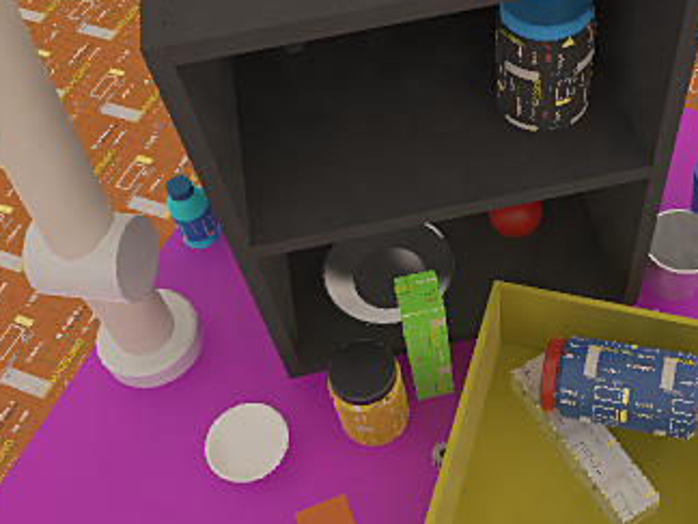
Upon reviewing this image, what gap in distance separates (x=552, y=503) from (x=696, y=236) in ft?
1.137

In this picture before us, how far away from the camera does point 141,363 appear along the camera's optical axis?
98.9 centimetres

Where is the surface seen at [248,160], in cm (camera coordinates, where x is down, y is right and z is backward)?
(-9.7, -9.5, -84.5)

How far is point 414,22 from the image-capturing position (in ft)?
3.033

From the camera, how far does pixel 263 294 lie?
2.776 ft

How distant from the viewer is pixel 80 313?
199.6cm

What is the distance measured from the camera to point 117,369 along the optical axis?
3.249ft

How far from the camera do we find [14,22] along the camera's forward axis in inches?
27.10

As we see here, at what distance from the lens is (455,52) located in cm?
89.0

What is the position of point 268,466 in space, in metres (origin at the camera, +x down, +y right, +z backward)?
(0.216, -0.084, -0.924)

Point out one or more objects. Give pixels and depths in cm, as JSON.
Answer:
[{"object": "jar", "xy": [369, 393], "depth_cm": 83.8}, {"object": "plate", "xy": [375, 266], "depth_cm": 103.2}, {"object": "box", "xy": [591, 456], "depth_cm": 83.5}]

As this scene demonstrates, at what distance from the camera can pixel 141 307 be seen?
36.80 inches
